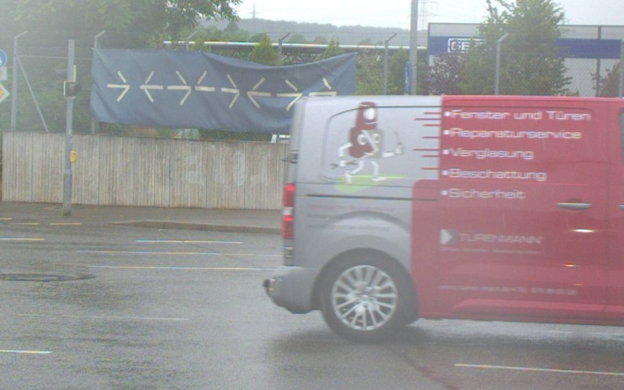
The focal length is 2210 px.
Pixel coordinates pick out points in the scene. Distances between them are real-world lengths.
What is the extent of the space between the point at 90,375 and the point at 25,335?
2.90 m

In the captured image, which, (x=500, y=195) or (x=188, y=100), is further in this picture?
(x=188, y=100)

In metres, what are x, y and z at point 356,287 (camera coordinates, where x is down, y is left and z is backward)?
(0.68, -0.32, -16.20)

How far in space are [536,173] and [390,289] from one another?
1.34m

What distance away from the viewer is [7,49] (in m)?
47.0

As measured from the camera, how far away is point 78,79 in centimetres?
5026

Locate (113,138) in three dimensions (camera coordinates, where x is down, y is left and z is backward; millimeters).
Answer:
(-1145, 4045, -44998)

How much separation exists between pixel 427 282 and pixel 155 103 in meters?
28.8

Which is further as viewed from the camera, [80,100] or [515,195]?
[80,100]

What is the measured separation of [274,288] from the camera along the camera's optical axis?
16.3m

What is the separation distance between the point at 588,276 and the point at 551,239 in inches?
14.7

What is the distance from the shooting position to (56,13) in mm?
47997

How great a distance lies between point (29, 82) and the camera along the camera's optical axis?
1859 inches

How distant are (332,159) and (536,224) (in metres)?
1.56

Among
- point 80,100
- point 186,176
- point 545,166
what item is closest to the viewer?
point 545,166

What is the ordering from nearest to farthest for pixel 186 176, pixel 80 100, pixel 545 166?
pixel 545 166, pixel 186 176, pixel 80 100

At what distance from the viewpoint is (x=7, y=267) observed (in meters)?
25.2

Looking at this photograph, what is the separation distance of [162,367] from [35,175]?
32764mm

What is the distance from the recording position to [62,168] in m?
46.1

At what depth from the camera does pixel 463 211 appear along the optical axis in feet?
52.5

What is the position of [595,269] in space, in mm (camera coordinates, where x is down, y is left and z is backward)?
(525, -2025, -15861)

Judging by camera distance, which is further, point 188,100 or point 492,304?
point 188,100

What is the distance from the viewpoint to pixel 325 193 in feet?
53.1
